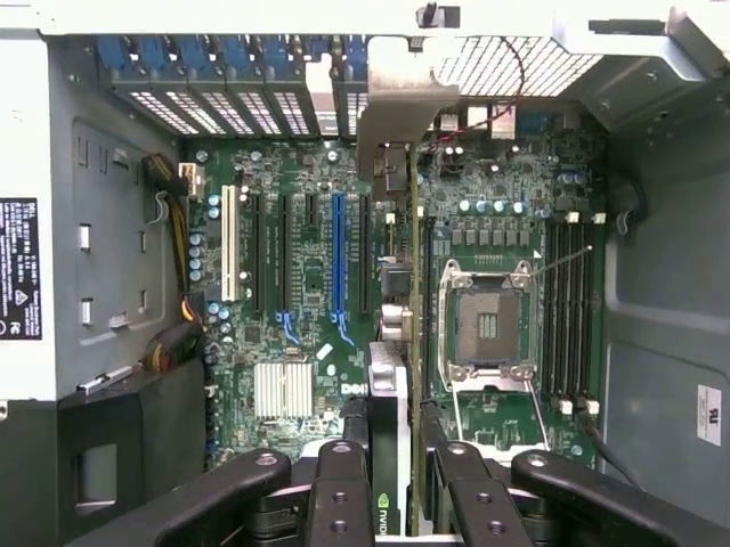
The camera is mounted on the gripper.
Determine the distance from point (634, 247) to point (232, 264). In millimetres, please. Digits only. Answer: 291
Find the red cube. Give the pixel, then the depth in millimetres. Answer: not in view
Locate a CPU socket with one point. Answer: (487, 324)
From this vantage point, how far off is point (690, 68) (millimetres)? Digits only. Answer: 211
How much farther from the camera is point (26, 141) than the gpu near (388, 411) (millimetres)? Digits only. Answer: 70
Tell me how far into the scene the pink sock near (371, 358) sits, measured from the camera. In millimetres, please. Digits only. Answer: no pink sock visible
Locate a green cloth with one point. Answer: no green cloth in this image
